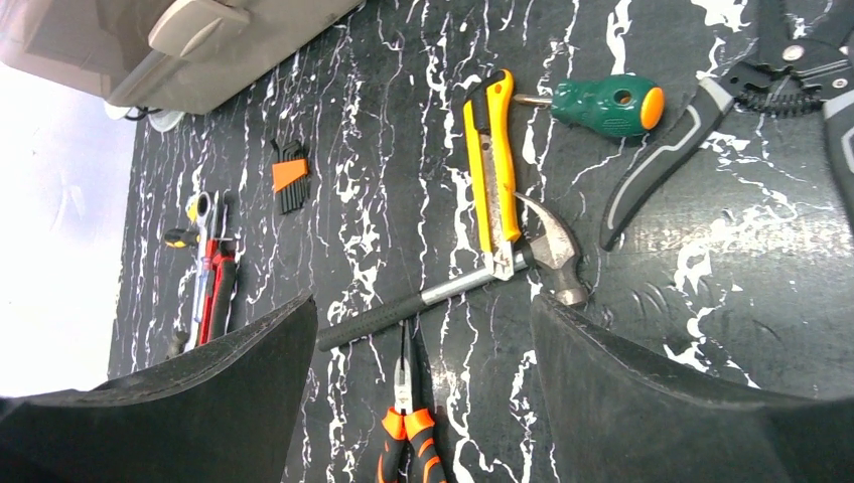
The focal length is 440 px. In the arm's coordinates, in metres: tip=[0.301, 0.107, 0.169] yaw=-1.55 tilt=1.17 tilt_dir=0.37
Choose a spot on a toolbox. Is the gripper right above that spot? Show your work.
Toolbox: at (232, 60)
Spot straight below the gripper: (569, 306)
Offset right in the picture ≈ -0.312 m
Offset up in the picture ≈ 0.259 m
Picture right, in the arm's axes = (cos(yaw), sin(yaw)) = (cos(-1.55), sin(-1.55)) = (0.021, -1.000)
Picture up, in the arm's axes = (-sin(yaw), cos(yaw)) = (1.000, 0.021)
Move = offset right * picture right + offset up * picture up = -0.312 * (0.021, -1.000) + 0.259 * (1.000, 0.021) = (0.252, 0.317) m
New position = tip + move = (0.301, 0.107) + (0.252, 0.317) = (0.553, 0.424) m
Length of the move = sqrt(0.252^2 + 0.317^2) = 0.405 m
Lined up (within 0.02 m)? 0.405 >= 0.02, so no
